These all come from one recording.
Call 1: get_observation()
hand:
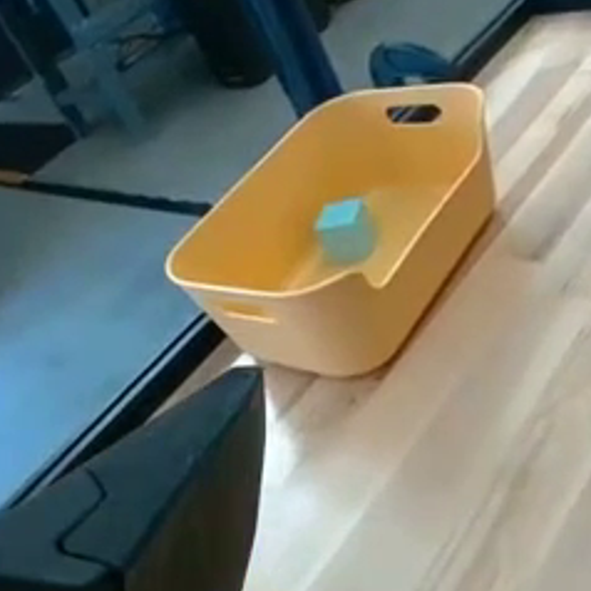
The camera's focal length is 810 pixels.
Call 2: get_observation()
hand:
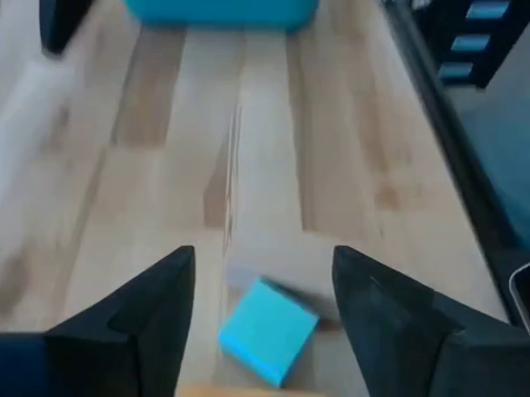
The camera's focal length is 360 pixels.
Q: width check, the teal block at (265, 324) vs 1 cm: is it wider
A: Yes.
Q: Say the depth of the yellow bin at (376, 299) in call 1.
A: 42.9 cm from the camera.
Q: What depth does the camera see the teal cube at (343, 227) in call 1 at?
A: About 53.5 cm.
